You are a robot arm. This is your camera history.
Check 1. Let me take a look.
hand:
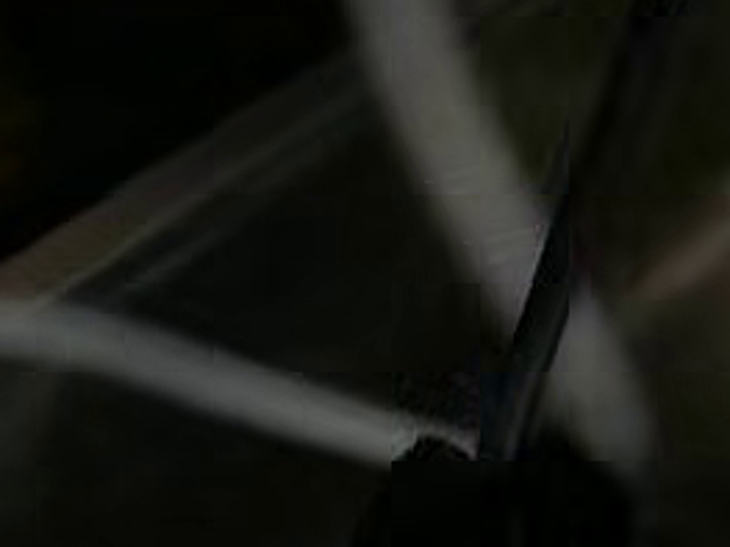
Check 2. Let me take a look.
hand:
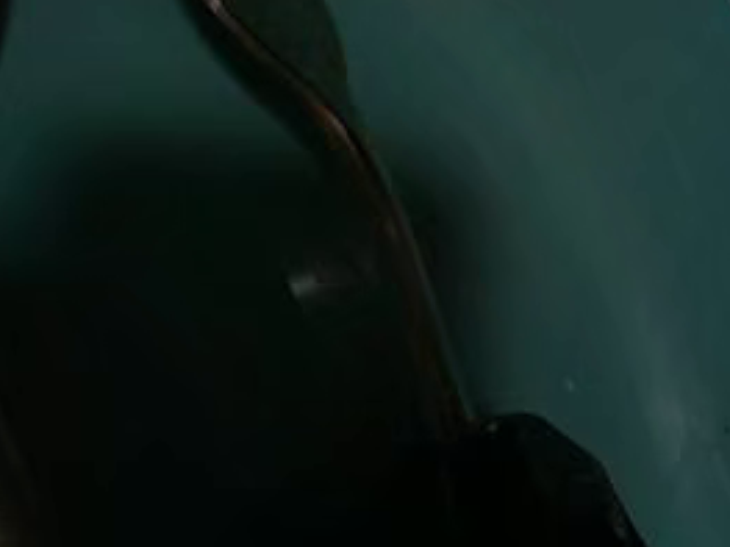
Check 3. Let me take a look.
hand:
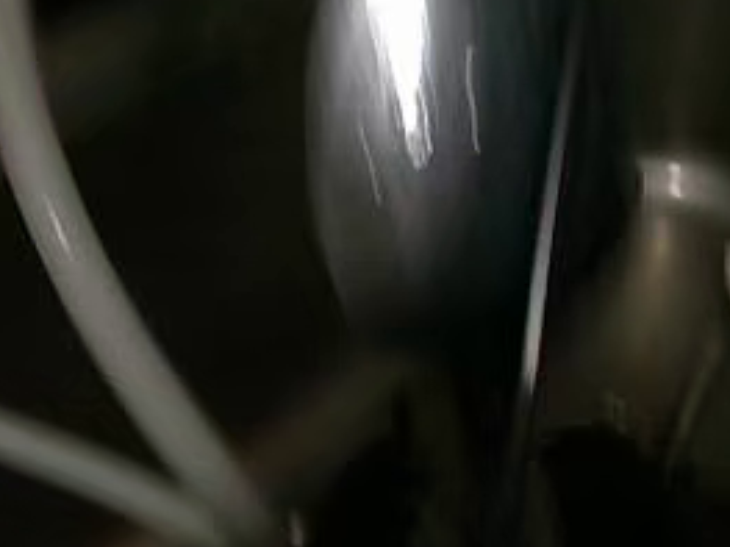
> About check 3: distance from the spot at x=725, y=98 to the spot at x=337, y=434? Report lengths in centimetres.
My estimate is 25.0 centimeters.
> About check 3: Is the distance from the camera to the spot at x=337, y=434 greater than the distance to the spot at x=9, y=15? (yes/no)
Yes.
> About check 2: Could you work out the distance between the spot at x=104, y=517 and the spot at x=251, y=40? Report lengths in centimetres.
About 4.5 centimeters.
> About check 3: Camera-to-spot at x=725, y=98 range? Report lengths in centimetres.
Approximately 54.5 centimeters.
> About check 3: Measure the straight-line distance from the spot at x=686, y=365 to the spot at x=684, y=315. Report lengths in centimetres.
Roughly 2.9 centimeters in a straight line.
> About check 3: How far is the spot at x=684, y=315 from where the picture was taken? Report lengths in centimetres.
The depth is 54.7 centimeters.
